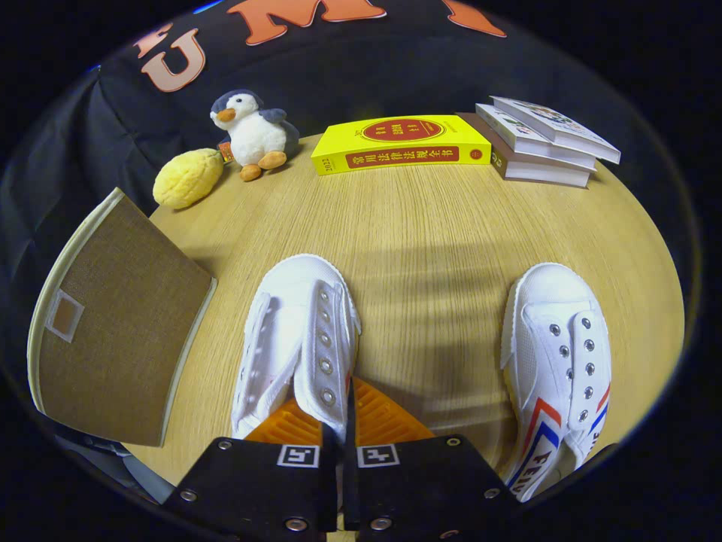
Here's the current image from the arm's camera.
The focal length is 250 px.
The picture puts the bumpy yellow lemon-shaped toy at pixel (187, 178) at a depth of 14 inches.
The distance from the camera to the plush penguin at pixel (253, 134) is 14 inches.
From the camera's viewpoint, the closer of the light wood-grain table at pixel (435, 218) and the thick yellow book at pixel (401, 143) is the light wood-grain table.
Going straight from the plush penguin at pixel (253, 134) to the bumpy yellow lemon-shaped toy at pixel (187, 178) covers 7 inches.
